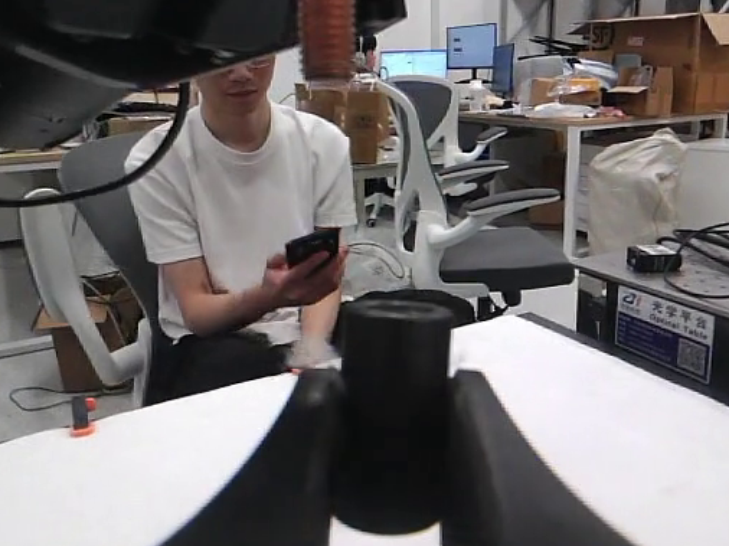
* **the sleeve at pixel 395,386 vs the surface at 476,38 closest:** The sleeve at pixel 395,386.
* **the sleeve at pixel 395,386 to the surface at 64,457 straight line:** 518 millimeters.
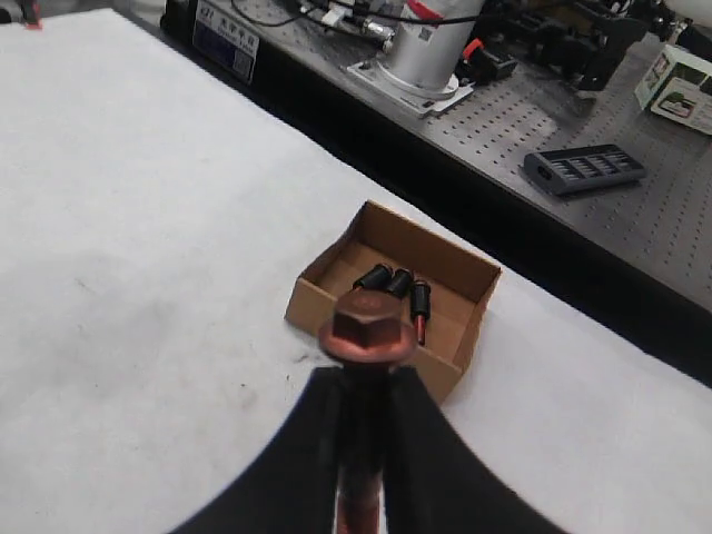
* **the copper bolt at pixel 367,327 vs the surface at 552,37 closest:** The copper bolt at pixel 367,327.
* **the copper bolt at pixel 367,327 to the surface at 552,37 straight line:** 1000 millimeters.
